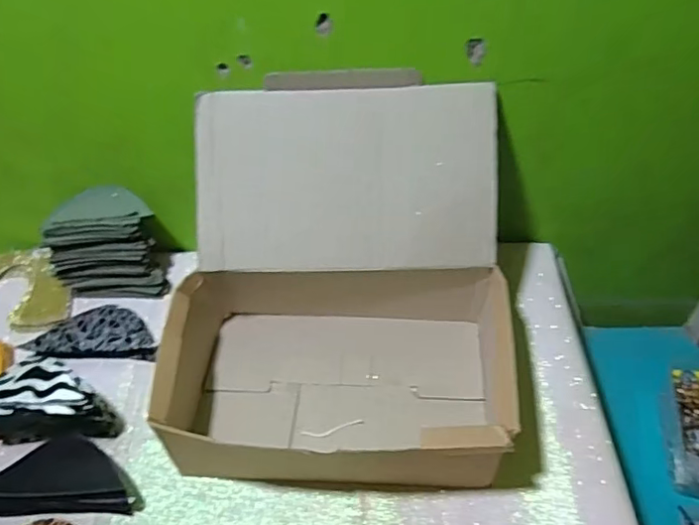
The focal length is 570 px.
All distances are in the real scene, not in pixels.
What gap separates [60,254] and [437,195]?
45.8 cm

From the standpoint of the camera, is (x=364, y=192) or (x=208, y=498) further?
(x=364, y=192)

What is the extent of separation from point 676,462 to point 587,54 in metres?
0.471

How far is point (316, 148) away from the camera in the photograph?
0.610 metres

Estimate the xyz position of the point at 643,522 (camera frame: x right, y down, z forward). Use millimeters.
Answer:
(333, 294, 639)

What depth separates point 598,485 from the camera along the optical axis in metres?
0.533

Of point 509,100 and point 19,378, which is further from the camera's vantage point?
point 509,100

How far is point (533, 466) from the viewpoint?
0.559 metres

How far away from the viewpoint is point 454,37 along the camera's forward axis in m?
0.567

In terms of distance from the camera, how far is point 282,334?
677mm

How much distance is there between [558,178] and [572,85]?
11.6 cm

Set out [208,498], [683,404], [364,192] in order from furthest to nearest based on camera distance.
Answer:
[683,404] → [364,192] → [208,498]

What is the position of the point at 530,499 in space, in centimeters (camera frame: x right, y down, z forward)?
(17.3, 22.7, 53.9)

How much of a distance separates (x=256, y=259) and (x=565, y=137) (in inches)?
14.83

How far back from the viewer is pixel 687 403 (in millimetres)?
674

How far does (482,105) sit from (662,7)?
0.196m

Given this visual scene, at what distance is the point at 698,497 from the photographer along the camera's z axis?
0.632 meters

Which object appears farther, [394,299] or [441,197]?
[394,299]

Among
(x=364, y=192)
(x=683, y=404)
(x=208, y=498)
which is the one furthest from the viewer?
(x=683, y=404)

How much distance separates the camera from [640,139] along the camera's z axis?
661mm

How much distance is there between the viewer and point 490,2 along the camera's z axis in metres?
0.546

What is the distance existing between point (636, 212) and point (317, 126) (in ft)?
1.390

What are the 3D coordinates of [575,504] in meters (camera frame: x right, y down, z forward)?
(0.211, 0.227, 0.527)
